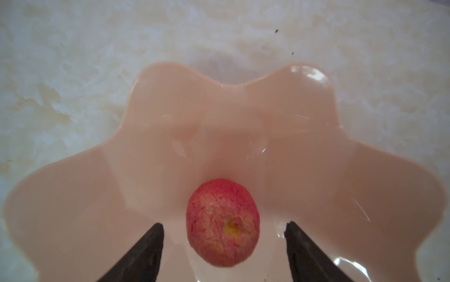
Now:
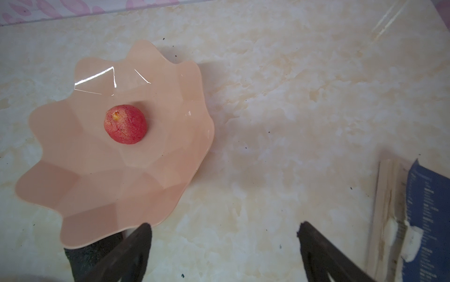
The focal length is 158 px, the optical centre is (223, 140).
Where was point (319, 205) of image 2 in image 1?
out of view
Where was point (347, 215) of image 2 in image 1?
out of view
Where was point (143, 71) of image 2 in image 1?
[271, 119]
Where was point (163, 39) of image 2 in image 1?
[275, 31]
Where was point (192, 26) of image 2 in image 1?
[328, 24]
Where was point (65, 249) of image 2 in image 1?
out of view
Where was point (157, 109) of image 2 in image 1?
[265, 187]
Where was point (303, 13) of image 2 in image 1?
out of view
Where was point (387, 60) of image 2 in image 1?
out of view
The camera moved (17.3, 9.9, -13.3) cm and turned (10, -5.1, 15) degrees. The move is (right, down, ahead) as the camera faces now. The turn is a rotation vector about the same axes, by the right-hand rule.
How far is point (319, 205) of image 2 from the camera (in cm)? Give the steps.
In image 1: out of view, so can't triangulate
Depth by eye ≈ 20.7 cm
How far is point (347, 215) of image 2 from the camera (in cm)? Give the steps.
In image 1: out of view, so can't triangulate
Depth by eye ≈ 20.1 cm
